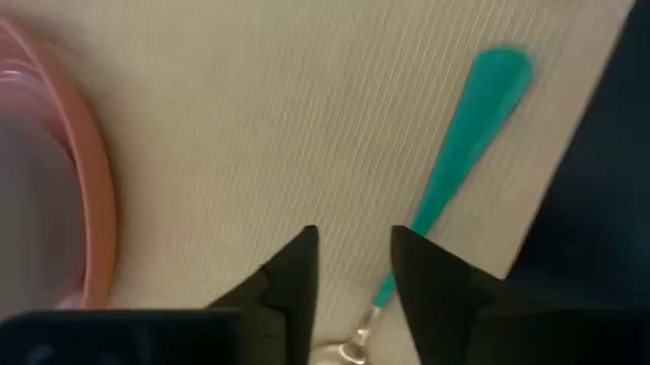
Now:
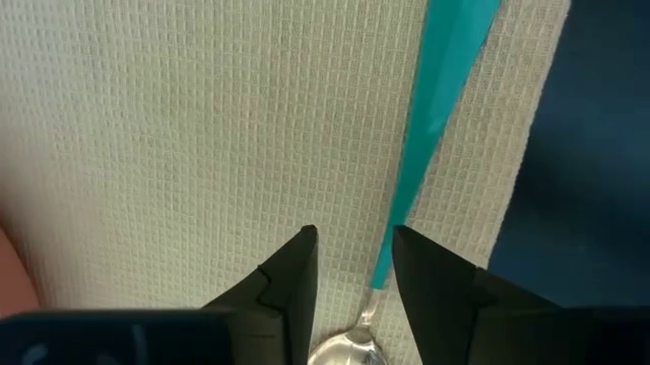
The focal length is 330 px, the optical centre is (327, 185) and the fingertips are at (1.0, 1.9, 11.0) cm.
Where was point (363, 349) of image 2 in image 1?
[357, 362]
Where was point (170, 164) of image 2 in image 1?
[240, 162]
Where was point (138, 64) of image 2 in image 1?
[241, 83]
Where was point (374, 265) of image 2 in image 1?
[378, 284]
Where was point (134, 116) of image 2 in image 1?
[226, 120]
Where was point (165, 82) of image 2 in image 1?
[255, 100]
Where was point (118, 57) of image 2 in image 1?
[228, 76]
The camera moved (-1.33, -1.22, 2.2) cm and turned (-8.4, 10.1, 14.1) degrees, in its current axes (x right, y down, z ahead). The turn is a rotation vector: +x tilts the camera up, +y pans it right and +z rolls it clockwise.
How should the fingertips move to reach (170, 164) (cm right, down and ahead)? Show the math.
Same point in image 1: (240, 162)
Lens distortion: small
With the camera's turn undone = (240, 162) rotated by (8.4, -10.1, -14.1) degrees = (163, 141)
Shift in y = 141 − 164 = -23 px
Pixels from centre = 141 − 185 = -44 px
Depth = (focal length × move down − pixels from centre × move ahead) ÷ shift = (330 × (-1.22) − (-44) × 2.2) ÷ (-23) = (-402.6 − (-96.8)) ÷ (-23) = -305.8 ÷ (-23) = 13.3 cm
Right of the camera = (x − centre x) × depth ÷ focal length = (170 − 327) × 13.3 ÷ 330 = -6.3 cm
Down from the camera = (y − centre y) × depth ÷ focal length = (164 − 185) × 13.3 ÷ 330 = -0.8 cm
From the fingertips = (right, down, depth) − fingertips = (-6.3, -0.8, 13.3) − (1.0, 1.9, 11.0) = (-7.3, -2.7, 2.3) cm
If I closed now, would that point be between the fingertips? no
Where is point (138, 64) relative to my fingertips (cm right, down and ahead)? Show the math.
Same point in image 1: (241, 83)
Lens distortion: small, but the shift is too small to rely on once the turn is undone
Depth ≈ 12.1 cm
Right of the camera = (x − centre x) × depth ÷ focal length = (138 − 327) × 12.1 ÷ 330 = -6.9 cm
Down from the camera = (y − centre y) × depth ÷ focal length = (64 − 185) × 12.1 ÷ 330 = -4.4 cm
From the fingertips = (right, down, depth) − fingertips = (-6.9, -4.4, 12.1) − (1.0, 1.9, 11.0) = (-7.9, -6.3, 1.1) cm
If I closed now, would that point be between the fingertips? no
